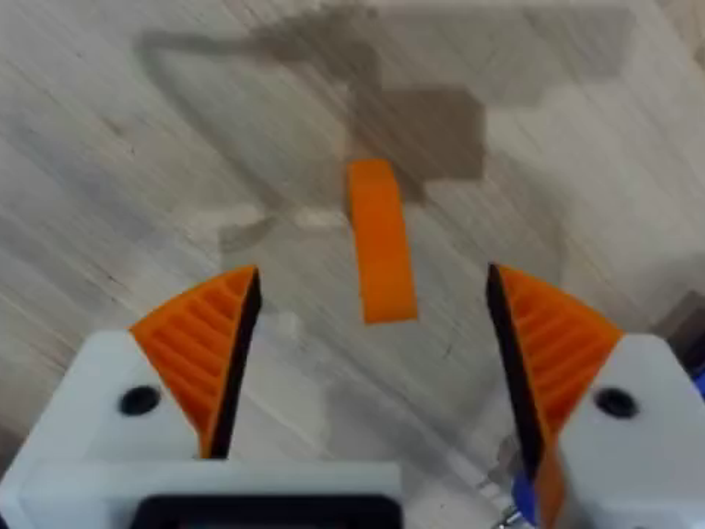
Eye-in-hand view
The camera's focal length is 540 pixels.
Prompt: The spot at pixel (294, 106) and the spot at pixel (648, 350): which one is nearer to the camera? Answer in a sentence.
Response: It looks like the spot at pixel (648, 350) is nearer.

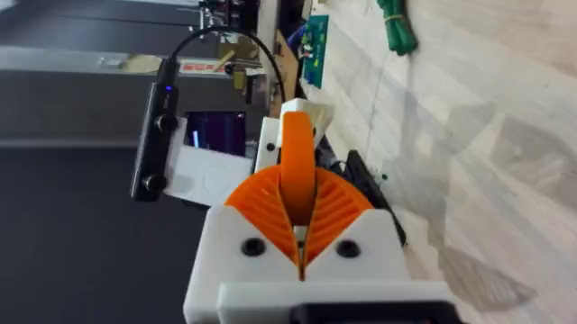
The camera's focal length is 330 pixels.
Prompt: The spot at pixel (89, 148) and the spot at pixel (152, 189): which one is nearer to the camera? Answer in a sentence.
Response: It looks like the spot at pixel (152, 189) is nearer.

